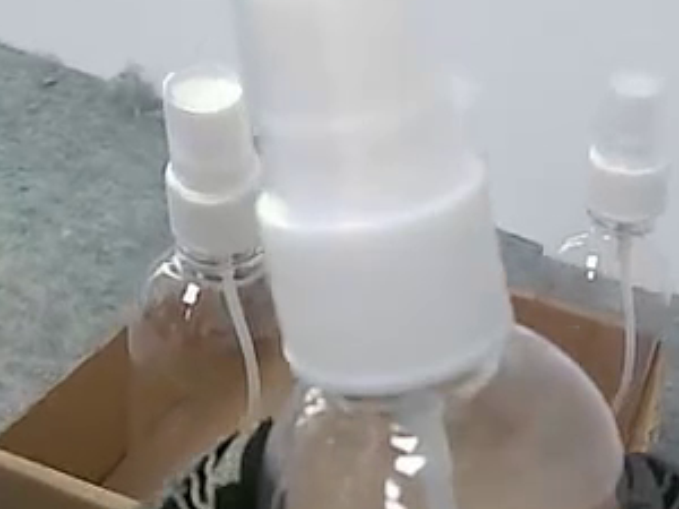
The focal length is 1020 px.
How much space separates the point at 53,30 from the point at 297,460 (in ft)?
2.196

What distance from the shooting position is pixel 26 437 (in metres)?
0.308

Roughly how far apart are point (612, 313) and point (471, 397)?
253 millimetres

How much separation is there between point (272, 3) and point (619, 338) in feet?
0.933

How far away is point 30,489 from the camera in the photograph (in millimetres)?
276

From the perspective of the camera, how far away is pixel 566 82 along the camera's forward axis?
0.551 metres

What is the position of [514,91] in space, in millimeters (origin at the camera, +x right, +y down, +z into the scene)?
(99, -93, 572)

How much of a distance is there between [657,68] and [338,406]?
0.453 metres

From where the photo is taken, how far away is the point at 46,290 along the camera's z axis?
479mm

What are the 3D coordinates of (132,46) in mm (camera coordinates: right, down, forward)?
(-135, -138, 707)

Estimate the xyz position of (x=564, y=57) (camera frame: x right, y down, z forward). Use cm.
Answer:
(12.2, -10.7, 54.4)

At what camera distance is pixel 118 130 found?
24.01 inches

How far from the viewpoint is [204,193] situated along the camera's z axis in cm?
25.1

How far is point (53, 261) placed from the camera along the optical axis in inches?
19.59

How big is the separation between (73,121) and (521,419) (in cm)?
54.0

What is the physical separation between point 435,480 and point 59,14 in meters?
0.674

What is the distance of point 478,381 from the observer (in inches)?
4.26

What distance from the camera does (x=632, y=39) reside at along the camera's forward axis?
51.8 cm
